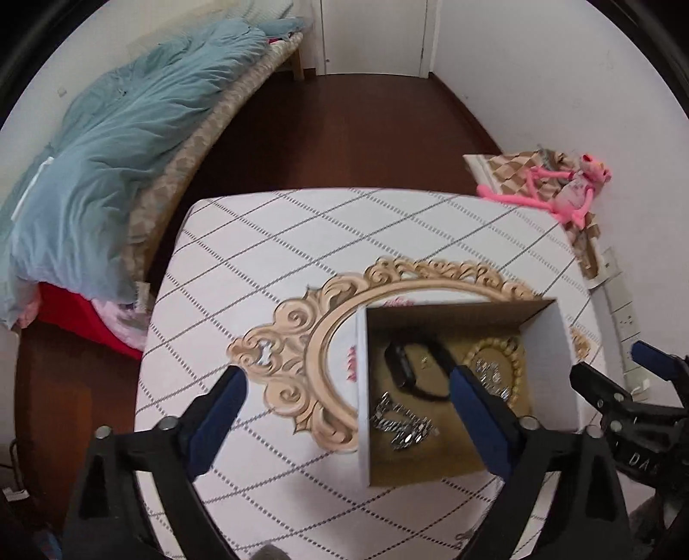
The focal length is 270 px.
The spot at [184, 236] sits 12 in from the camera.
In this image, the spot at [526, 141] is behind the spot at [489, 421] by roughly 28 in.
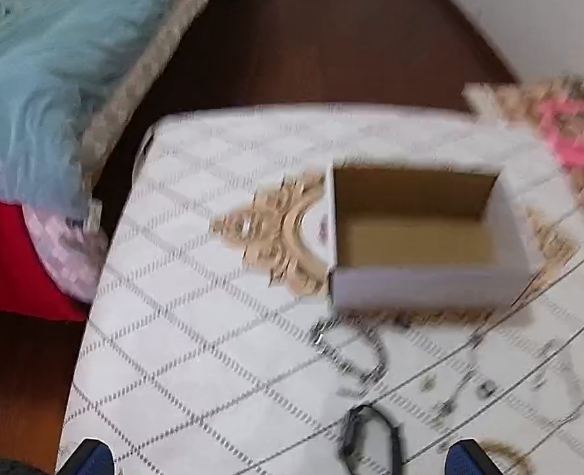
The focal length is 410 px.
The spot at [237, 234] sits 17 in from the camera.
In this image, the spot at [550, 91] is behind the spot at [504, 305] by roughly 21 in.
